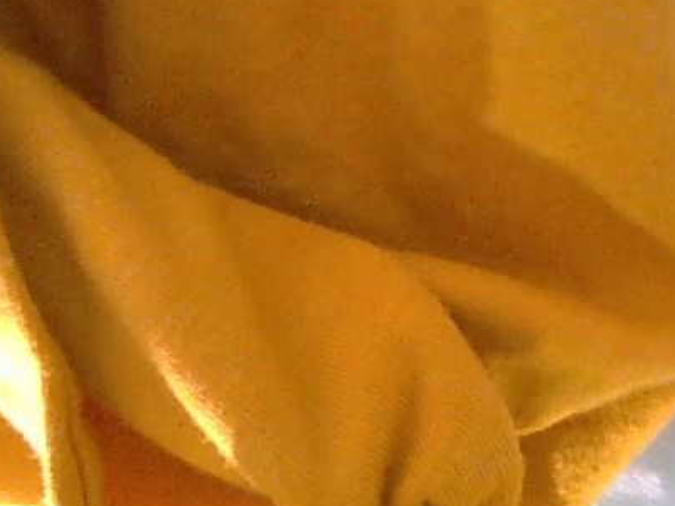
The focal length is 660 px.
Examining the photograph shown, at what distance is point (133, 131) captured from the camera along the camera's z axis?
9.5 cm

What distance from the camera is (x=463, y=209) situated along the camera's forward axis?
8.7 cm

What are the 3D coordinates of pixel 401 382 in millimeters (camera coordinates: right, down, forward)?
(7, 15, 76)

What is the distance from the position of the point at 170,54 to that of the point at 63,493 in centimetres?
6.0

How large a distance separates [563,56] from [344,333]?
0.043m

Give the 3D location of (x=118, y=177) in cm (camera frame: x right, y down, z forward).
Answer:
(-2.7, -0.9, 8.3)

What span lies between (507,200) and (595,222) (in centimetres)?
1.1

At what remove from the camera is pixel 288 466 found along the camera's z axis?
0.073m

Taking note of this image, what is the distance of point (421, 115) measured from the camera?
0.086 meters

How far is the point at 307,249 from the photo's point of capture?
84mm

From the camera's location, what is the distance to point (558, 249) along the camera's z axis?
0.277 ft

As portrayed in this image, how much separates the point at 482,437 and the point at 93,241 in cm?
5.1

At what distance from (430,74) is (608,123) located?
23 mm

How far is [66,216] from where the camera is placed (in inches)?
3.19

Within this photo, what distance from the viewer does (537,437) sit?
3.50 inches

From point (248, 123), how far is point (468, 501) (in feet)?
0.184

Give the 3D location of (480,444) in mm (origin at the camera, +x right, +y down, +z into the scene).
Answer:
(16, 22, 74)

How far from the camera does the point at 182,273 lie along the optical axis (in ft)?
0.260
